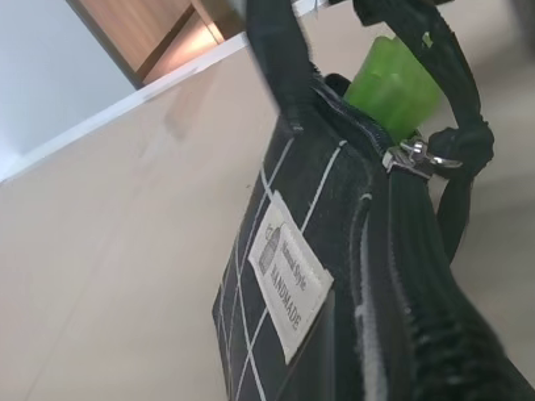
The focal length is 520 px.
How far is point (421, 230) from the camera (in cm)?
8.3
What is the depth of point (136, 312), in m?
0.326
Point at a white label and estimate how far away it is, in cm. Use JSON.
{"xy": [293, 282], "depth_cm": 13.1}
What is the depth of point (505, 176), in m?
0.240
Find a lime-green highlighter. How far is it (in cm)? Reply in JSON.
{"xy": [393, 88], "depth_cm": 14.3}
